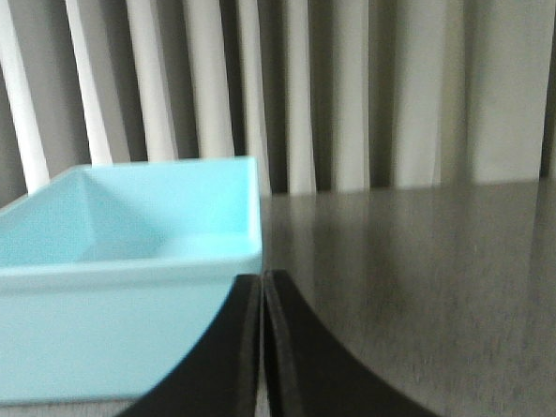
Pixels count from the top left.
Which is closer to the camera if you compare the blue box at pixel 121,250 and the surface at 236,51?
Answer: the blue box at pixel 121,250
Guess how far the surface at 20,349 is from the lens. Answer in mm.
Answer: 315 mm
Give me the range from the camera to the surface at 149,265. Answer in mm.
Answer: 299 mm
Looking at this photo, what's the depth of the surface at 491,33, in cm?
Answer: 69.8 cm
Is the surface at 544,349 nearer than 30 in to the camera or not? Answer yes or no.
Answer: yes
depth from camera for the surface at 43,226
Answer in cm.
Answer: 49.7 cm
